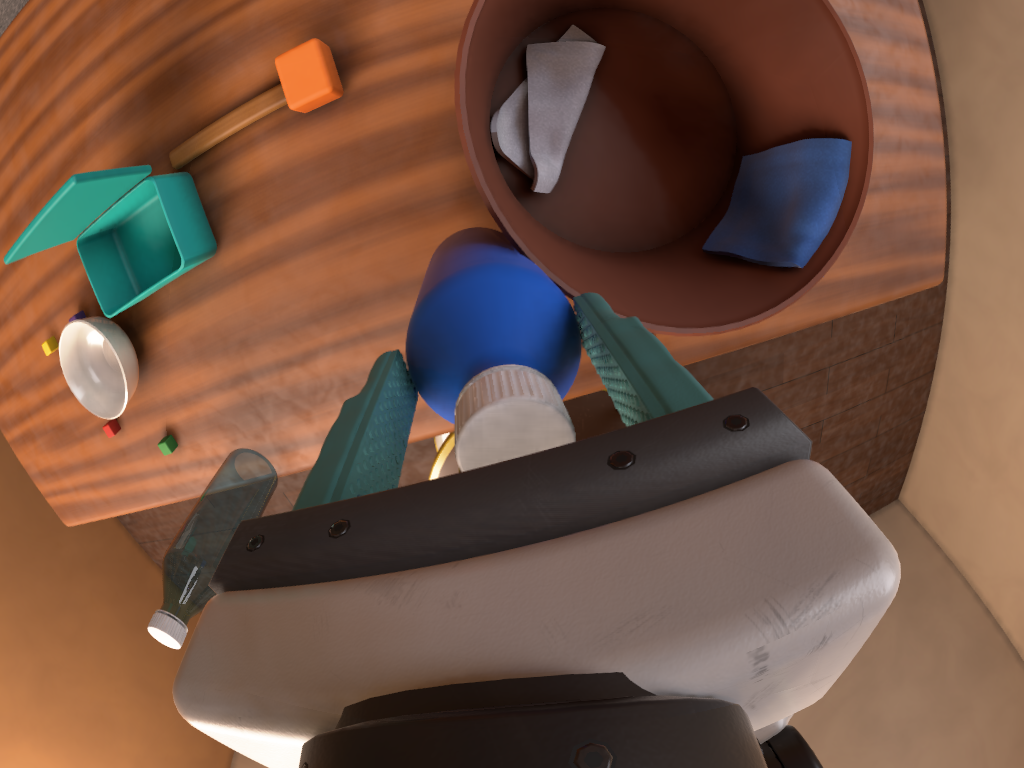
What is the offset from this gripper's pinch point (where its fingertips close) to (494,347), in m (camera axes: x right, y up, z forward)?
(0.002, -0.003, -0.038)

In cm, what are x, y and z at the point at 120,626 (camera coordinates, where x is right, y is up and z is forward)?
(-180.3, -111.7, 123.6)

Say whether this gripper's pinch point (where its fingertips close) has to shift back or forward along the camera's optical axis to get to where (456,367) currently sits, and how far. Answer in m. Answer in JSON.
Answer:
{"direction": "back", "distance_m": 0.034}

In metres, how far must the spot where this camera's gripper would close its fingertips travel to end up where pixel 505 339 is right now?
0.037

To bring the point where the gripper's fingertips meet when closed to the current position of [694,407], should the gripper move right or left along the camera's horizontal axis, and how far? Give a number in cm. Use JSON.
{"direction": "right", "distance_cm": 4.1}

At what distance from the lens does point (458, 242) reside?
24.7 cm

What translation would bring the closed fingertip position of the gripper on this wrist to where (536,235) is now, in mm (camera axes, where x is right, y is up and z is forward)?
(24, 82, 92)

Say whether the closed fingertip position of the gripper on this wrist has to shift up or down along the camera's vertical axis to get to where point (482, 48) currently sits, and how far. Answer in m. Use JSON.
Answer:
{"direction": "up", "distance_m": 0.170}

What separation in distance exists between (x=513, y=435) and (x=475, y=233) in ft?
0.611

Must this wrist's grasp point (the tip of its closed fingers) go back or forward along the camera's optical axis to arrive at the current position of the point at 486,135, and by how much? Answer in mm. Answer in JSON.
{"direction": "forward", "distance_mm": 90}

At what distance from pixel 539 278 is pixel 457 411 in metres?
0.070

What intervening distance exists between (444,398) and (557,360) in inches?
1.74

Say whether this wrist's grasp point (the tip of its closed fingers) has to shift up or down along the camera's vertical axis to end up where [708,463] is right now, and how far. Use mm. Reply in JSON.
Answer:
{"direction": "down", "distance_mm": 27}

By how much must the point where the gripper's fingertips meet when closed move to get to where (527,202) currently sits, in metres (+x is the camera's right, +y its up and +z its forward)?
(0.021, 0.134, 0.157)

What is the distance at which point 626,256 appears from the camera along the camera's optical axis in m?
0.356

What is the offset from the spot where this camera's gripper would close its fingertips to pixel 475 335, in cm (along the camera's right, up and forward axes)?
(-0.4, 0.1, -3.4)

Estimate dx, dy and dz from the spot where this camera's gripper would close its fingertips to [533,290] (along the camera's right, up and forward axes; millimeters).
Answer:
(16, 20, -21)

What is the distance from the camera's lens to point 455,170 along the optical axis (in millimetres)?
330

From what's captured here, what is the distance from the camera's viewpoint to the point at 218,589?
0.213 ft

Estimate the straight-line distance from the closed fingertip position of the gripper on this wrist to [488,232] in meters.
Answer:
0.122
